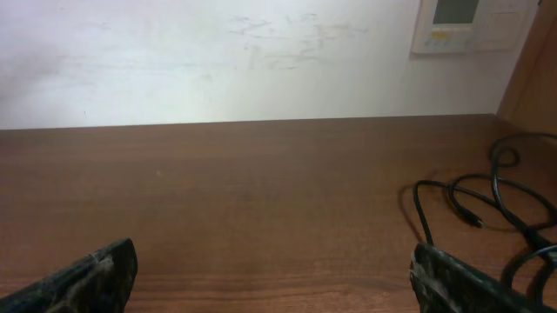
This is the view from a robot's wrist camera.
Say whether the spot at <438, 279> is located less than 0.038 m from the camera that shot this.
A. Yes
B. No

B

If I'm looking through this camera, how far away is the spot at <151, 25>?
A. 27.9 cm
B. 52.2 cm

B

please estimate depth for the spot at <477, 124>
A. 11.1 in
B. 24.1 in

B

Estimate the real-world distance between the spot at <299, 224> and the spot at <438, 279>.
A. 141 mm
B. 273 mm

B

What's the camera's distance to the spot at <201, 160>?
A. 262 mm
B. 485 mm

B

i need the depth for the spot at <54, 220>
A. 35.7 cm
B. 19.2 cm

A

